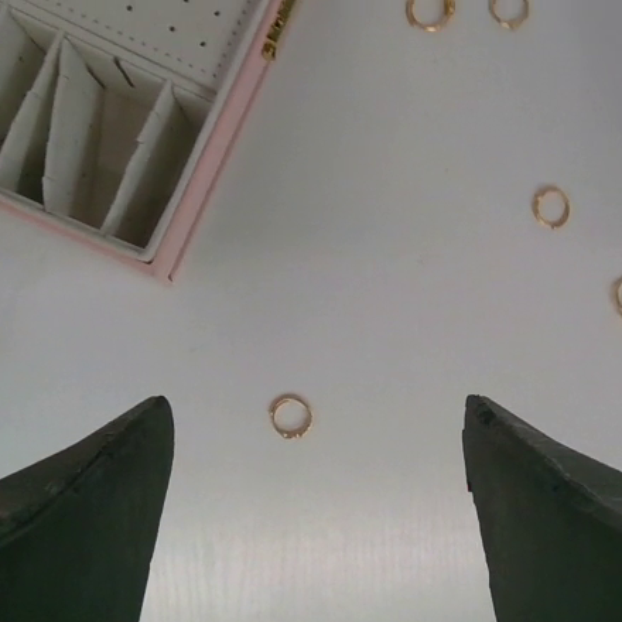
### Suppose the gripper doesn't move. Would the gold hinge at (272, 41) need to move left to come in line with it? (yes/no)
No.

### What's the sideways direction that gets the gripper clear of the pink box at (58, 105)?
Right.

